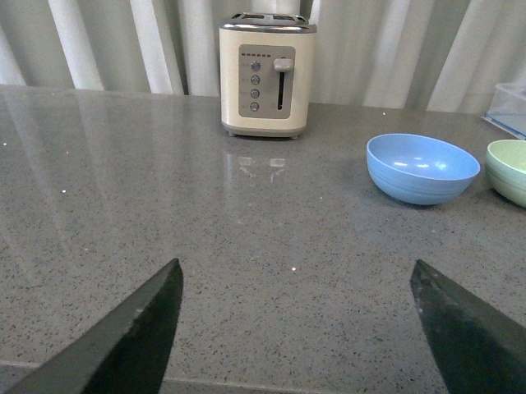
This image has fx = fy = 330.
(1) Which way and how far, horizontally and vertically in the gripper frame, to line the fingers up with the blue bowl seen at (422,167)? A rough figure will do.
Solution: right 23 centimetres, then down 13 centimetres
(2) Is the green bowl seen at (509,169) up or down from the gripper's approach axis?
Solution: down
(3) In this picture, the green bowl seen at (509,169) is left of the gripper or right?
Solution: right
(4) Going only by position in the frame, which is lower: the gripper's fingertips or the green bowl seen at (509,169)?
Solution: the gripper's fingertips
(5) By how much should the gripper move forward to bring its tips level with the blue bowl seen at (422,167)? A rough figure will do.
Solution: about 36 centimetres
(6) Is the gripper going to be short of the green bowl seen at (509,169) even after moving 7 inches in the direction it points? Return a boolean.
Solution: true
